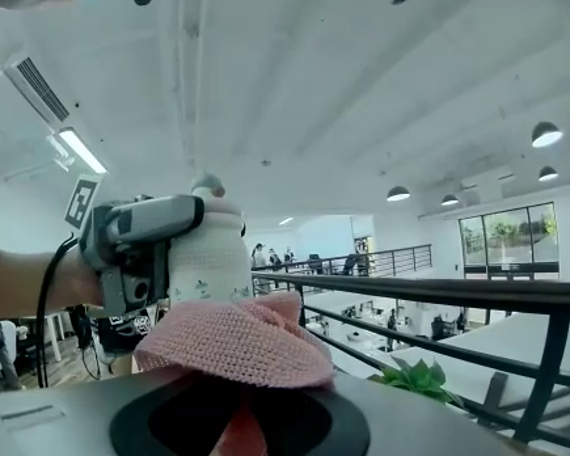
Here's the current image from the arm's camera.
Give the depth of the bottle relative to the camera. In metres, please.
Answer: Measured from the camera, the bottle is 0.14 m away.
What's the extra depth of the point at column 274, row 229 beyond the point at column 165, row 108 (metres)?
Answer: The range offset of the point at column 274, row 229 beyond the point at column 165, row 108 is 3.65 m.
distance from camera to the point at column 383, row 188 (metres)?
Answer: The camera sees the point at column 383, row 188 at a depth of 6.28 m.
